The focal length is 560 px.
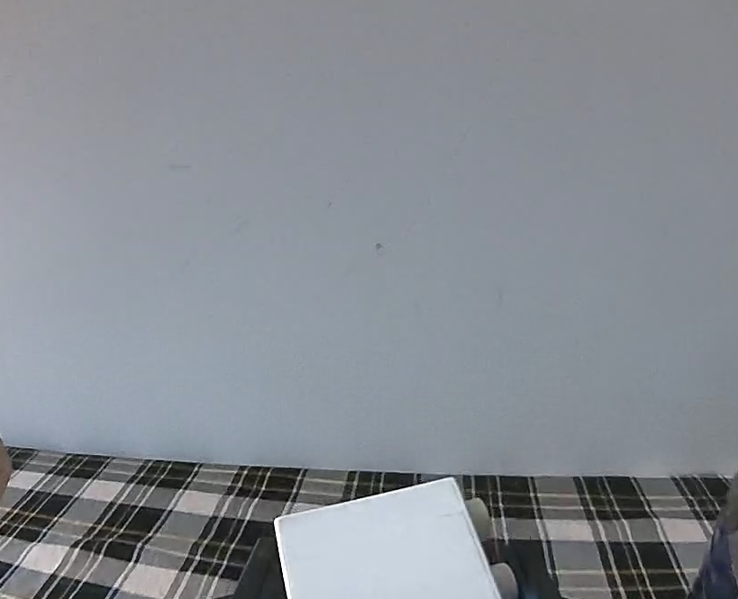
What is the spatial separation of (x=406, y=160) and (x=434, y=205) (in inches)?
1.12

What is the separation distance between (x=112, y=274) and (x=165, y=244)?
43 millimetres

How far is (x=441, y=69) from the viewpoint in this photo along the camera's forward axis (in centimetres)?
27.5

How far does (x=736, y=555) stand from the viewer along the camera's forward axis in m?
0.206

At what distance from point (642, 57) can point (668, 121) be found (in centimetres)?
3.8

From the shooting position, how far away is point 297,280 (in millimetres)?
309

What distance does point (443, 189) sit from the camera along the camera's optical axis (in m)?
0.290

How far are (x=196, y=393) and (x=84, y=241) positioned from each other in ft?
0.402

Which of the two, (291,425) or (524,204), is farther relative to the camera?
(291,425)

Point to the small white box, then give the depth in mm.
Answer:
(386, 573), 88 mm

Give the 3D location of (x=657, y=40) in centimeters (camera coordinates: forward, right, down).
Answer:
(25.4, 15.4, -15.3)

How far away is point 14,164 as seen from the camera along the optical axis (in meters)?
0.313

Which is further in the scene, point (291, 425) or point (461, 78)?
point (291, 425)

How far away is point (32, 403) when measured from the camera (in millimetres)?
347

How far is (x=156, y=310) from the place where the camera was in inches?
12.70

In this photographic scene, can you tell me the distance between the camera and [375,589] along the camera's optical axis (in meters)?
0.086

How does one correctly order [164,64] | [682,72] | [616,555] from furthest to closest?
1. [164,64]
2. [682,72]
3. [616,555]

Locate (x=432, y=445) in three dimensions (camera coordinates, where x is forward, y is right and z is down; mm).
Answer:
(320, 38, 86)
